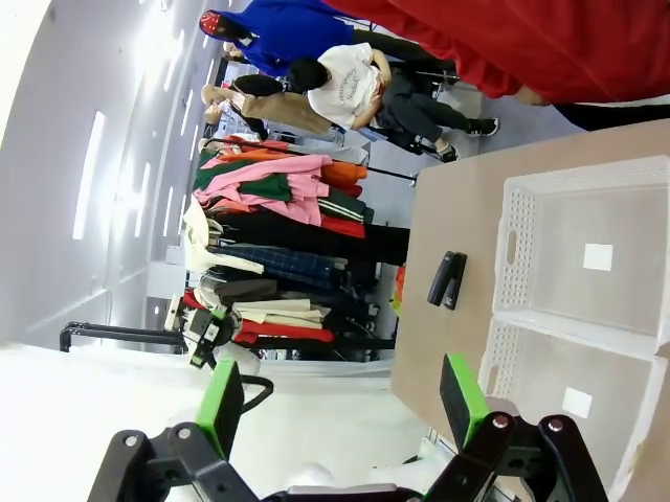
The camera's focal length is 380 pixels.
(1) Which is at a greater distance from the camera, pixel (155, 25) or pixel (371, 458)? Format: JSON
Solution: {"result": "pixel (155, 25)"}
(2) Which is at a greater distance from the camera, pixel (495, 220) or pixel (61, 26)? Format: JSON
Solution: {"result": "pixel (61, 26)"}
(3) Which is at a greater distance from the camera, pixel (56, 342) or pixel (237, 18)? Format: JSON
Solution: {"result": "pixel (56, 342)"}
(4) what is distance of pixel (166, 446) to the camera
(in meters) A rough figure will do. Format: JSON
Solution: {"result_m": 0.1}
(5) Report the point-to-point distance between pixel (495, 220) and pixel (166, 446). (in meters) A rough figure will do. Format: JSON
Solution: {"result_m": 0.7}
